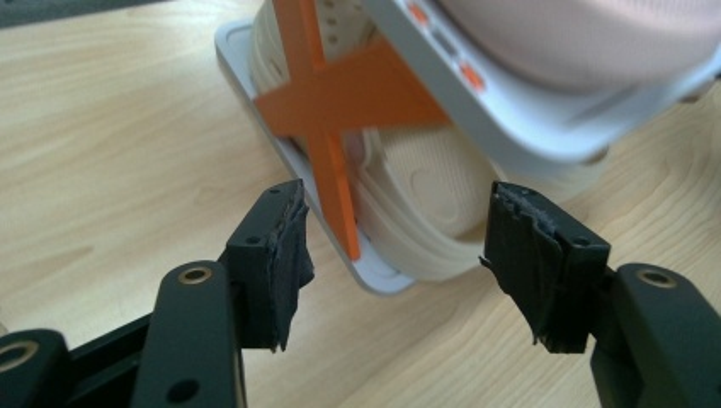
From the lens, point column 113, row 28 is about 29.5 cm away.
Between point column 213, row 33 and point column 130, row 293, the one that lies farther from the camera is point column 213, row 33.
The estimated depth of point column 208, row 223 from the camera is 24.3 cm.
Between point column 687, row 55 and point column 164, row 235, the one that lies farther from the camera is point column 164, row 235.
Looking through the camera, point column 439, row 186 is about 24.6 cm away.
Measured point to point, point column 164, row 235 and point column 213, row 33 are 18.6 cm apart.
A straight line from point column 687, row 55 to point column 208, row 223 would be 24.4 cm long.
